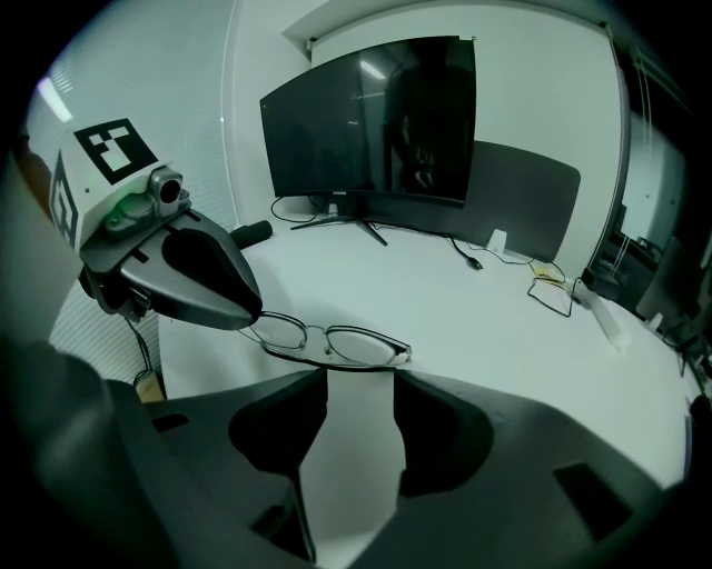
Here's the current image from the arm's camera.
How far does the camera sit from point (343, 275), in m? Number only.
0.291

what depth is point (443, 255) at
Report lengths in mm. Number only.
349

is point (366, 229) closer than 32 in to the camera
yep

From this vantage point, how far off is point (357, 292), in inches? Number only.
9.8

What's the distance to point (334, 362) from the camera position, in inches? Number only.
6.2

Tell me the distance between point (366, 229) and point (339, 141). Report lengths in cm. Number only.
25.1

